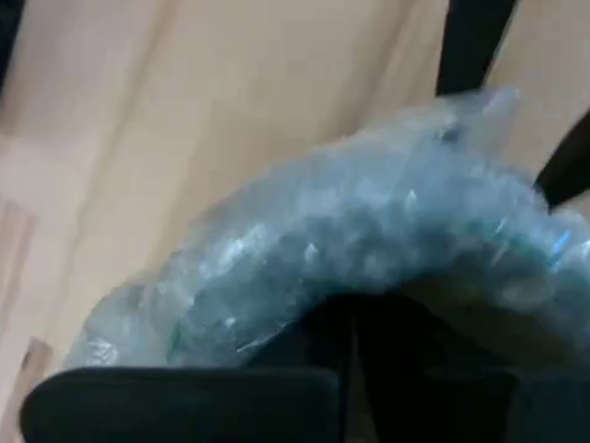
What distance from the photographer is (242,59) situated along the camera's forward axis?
142mm

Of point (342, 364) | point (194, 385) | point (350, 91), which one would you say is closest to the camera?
point (194, 385)

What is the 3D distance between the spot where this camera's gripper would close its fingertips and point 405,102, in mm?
64

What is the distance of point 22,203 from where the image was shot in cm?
18.0

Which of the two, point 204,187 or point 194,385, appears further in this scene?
point 204,187

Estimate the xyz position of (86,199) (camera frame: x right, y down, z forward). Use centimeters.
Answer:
(-8.5, -0.9, 17.0)

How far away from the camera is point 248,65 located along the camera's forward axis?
14.1cm

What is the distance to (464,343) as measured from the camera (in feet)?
0.21

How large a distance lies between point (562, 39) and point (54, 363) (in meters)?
0.24

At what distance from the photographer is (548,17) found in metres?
0.11

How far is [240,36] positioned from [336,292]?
0.10 m

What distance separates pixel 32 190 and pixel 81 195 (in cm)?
2.5

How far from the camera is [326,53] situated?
0.13 meters

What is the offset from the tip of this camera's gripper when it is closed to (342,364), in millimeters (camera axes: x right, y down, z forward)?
(-12, 3, -48)

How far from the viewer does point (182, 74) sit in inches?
5.87

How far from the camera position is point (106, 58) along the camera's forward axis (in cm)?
15.7

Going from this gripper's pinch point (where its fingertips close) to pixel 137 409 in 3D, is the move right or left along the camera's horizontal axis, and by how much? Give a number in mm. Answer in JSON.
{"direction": "left", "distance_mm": 33}

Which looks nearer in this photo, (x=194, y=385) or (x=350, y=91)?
(x=194, y=385)

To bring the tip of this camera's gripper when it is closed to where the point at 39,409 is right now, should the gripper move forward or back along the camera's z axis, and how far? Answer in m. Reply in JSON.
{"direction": "back", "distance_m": 0.071}

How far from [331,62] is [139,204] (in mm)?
92

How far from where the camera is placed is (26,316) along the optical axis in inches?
7.50

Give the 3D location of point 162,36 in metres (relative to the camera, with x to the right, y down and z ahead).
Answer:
(-0.048, -0.068, 0.149)

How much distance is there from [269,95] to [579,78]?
9.8cm

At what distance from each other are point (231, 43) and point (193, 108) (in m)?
0.03

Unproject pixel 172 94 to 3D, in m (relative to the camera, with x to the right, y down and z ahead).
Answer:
(-0.045, -0.047, 0.151)

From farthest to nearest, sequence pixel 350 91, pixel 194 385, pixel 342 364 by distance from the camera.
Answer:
pixel 350 91 > pixel 342 364 > pixel 194 385

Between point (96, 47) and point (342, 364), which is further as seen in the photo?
point (96, 47)
